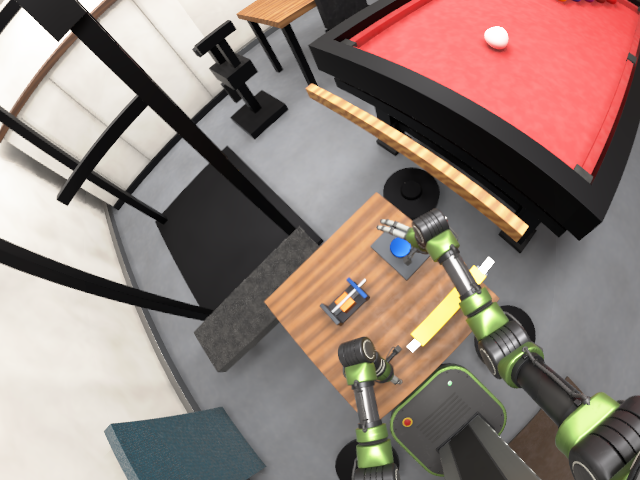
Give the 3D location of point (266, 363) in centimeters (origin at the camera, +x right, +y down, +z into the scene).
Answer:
(-33.3, 76.9, 174.6)

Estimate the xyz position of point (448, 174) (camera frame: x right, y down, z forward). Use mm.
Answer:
(399, -203, 861)

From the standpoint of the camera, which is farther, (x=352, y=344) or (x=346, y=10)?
(x=346, y=10)

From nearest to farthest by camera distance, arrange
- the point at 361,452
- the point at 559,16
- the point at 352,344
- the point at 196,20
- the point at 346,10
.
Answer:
the point at 361,452, the point at 352,344, the point at 559,16, the point at 346,10, the point at 196,20

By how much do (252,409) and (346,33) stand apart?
2200mm

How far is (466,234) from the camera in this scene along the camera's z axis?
164.6cm

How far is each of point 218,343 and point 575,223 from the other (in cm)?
167.3

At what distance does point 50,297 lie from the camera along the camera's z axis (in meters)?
1.335

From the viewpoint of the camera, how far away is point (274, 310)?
108.7 centimetres

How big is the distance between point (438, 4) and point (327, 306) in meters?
1.744

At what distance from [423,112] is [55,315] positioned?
87.90 inches

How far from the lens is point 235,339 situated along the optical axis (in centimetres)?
145.1

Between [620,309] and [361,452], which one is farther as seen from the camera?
[620,309]

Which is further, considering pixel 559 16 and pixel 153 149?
pixel 153 149

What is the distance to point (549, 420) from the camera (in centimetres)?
110.1

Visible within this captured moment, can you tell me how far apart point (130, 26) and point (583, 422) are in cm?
316.0

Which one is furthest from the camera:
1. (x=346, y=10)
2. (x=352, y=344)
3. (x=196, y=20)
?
(x=196, y=20)

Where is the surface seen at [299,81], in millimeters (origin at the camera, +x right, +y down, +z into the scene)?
(-193, -1489, 2552)

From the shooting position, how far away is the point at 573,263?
136.0 cm

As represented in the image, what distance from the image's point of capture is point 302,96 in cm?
245.8

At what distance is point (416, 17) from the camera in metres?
1.267

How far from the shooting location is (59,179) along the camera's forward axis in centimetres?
225.2

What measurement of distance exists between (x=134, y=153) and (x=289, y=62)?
1.839 metres
